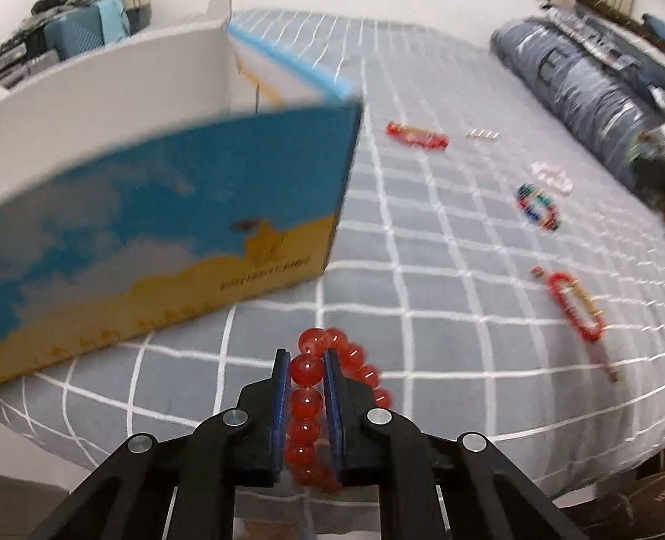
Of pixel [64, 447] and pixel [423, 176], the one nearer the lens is pixel [64, 447].
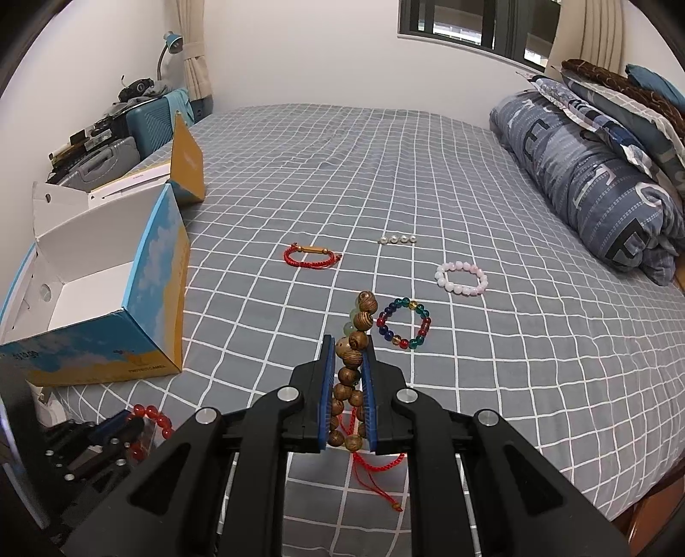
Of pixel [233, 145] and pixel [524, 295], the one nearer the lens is pixel [524, 295].
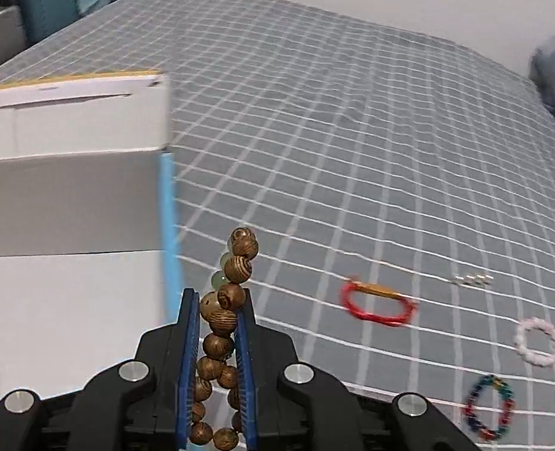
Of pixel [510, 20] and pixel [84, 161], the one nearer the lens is pixel [84, 161].
